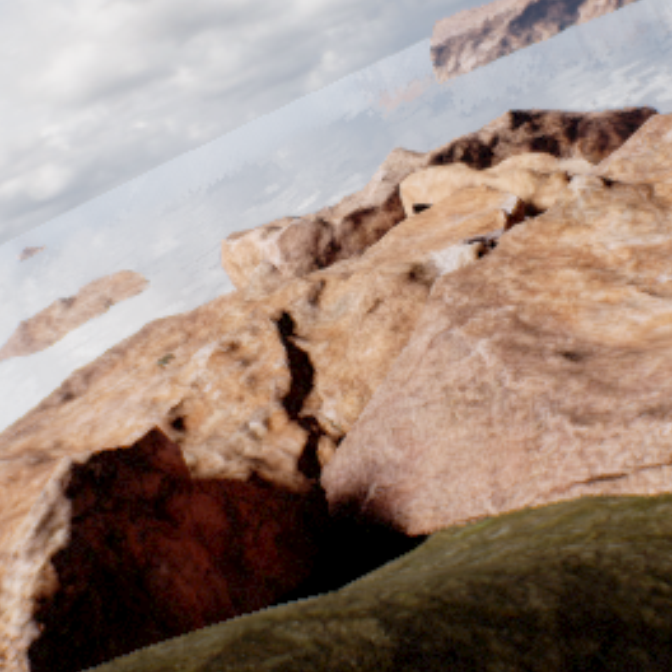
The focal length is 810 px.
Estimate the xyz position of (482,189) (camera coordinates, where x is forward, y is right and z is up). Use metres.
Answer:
(69.48, 12.81, 12.97)

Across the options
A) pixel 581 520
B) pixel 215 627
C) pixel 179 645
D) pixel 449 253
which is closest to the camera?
pixel 179 645

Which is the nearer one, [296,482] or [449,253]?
[296,482]

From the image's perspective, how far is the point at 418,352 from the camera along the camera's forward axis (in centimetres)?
4015

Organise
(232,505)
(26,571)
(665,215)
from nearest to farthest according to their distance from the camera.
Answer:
(26,571) < (232,505) < (665,215)

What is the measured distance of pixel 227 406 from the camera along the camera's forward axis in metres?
48.4

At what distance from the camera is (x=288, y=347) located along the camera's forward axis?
51970 mm

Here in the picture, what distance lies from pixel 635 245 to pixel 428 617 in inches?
1261

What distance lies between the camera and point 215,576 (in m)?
26.5

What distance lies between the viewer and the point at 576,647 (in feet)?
43.5

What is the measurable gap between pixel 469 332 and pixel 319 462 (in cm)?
995

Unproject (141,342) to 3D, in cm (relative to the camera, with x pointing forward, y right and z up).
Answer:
(8059, -1880, -11)

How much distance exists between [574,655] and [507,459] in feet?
58.0

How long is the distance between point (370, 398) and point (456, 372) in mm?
9172

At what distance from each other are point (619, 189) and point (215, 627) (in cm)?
3923

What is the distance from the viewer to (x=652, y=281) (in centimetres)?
3711

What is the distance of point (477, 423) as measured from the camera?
33546 mm

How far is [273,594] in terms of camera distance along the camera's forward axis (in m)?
29.5

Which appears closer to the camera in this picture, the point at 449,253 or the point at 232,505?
the point at 232,505

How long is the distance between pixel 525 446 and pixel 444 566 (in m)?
8.75

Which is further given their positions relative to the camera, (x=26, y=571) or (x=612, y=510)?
(x=612, y=510)

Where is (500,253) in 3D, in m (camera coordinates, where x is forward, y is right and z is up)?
(46.33, 9.46, 4.94)

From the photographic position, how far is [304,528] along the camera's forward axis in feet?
114
